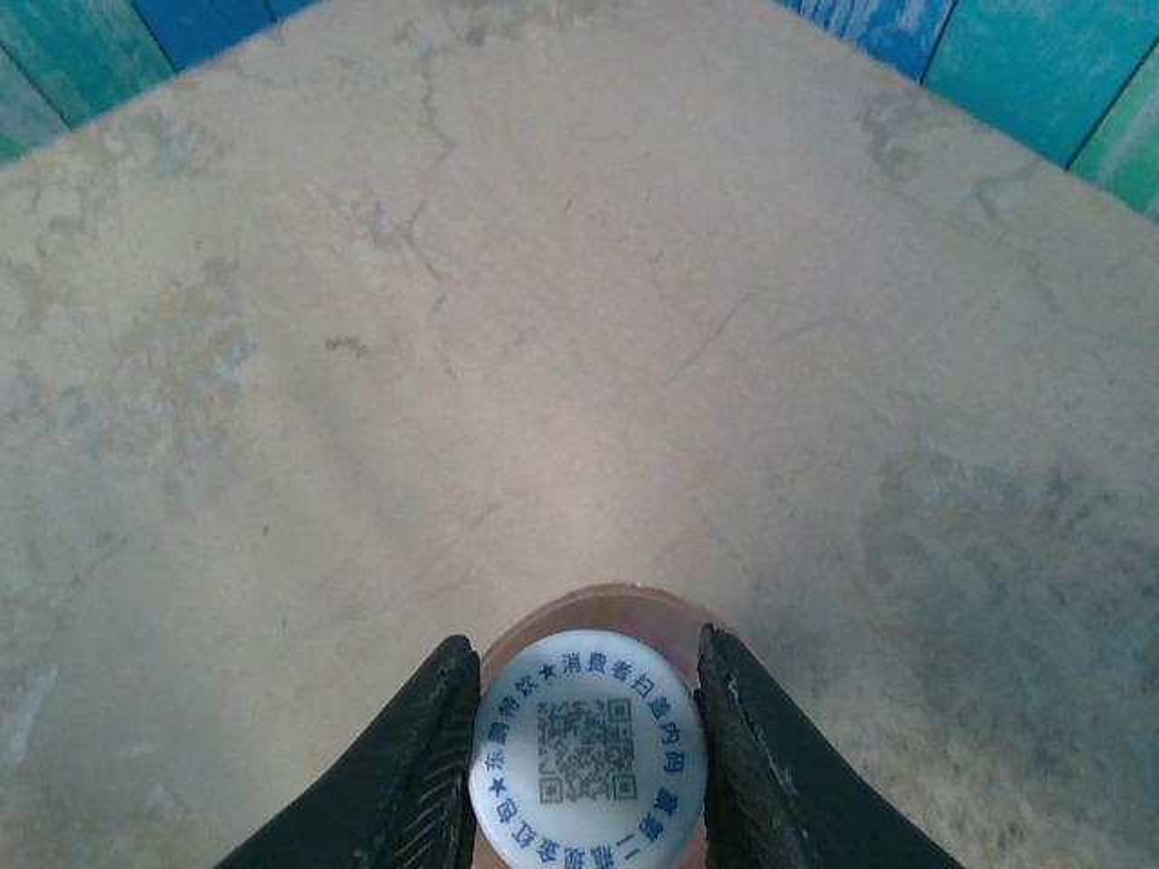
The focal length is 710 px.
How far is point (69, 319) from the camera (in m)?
0.363
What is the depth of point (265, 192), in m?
0.394
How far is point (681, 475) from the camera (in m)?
0.298
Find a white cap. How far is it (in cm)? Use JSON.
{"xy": [589, 764], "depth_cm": 7.9}
